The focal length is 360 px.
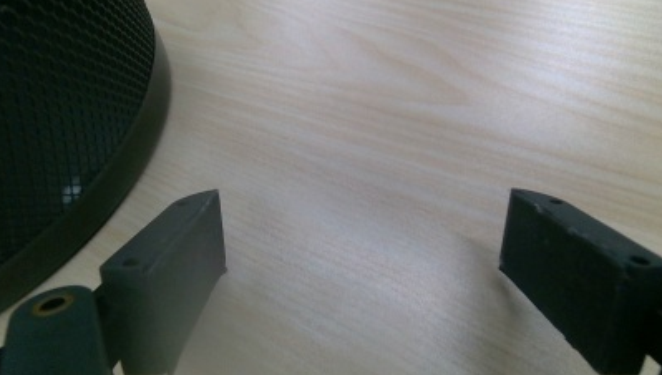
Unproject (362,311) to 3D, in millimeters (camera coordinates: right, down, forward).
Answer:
(9, 37, 108)

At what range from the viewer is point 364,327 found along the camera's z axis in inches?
4.15

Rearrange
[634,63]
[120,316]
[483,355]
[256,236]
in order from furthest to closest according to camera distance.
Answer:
[634,63] > [256,236] > [483,355] > [120,316]

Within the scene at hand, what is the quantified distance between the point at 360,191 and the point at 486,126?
0.186 ft

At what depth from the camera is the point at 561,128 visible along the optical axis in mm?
137

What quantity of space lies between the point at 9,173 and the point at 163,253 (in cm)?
6.4

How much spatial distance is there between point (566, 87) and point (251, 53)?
0.448ft

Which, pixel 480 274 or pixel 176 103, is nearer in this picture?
pixel 480 274

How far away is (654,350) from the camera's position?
0.196 ft

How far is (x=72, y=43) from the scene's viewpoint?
0.101m

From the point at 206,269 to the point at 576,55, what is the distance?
0.563 ft

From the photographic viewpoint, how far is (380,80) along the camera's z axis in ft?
0.505

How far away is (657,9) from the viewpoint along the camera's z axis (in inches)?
6.63

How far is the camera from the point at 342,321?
10.7 cm

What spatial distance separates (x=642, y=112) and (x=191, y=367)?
7.23 inches

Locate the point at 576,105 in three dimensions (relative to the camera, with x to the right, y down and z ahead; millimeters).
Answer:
(98, -33, 142)

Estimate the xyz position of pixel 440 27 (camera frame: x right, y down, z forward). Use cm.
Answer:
(5.2, -7.5, 16.9)

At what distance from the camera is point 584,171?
127 mm

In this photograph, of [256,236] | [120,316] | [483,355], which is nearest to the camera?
[120,316]

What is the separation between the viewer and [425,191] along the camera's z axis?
0.415ft

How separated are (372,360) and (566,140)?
107mm

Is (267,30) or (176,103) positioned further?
(267,30)

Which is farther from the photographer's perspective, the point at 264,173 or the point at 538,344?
the point at 264,173
